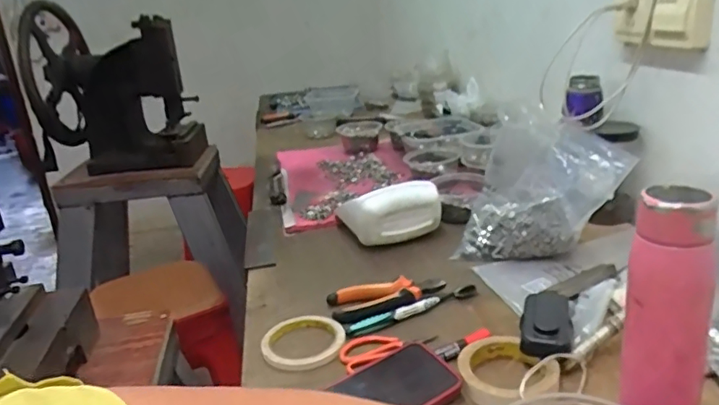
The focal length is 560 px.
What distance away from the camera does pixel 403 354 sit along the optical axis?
1.951 ft

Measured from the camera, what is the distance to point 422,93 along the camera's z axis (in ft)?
5.23

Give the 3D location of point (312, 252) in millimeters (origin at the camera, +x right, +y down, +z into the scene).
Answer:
(-72, 75, 849)

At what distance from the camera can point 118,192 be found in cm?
149.2

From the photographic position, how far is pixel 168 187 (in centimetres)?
150.1

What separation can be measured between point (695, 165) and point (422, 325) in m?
0.42

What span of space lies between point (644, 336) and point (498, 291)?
0.31 m

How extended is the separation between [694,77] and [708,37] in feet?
0.17

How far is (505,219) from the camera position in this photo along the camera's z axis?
810 millimetres

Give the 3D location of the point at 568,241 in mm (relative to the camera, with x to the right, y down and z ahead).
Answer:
(289, 53, 774)

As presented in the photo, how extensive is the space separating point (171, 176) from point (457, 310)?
1.05 metres

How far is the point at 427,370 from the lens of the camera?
576 millimetres

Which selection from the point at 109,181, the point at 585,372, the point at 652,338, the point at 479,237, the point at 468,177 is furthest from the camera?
the point at 109,181

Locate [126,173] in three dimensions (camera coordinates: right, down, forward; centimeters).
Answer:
(-62.0, -7.8, 149.5)

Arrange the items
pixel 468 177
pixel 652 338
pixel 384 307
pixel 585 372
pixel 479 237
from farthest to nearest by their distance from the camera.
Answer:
pixel 468 177 → pixel 479 237 → pixel 384 307 → pixel 585 372 → pixel 652 338

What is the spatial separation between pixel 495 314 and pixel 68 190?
4.228 ft

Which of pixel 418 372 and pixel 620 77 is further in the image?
pixel 620 77

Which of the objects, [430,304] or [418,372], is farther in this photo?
[430,304]

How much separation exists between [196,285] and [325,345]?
0.76 m

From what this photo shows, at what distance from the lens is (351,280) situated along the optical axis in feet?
2.47

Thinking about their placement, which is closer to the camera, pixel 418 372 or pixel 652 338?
pixel 652 338

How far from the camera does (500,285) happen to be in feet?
2.53

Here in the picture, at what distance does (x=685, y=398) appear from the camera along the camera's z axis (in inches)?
17.81
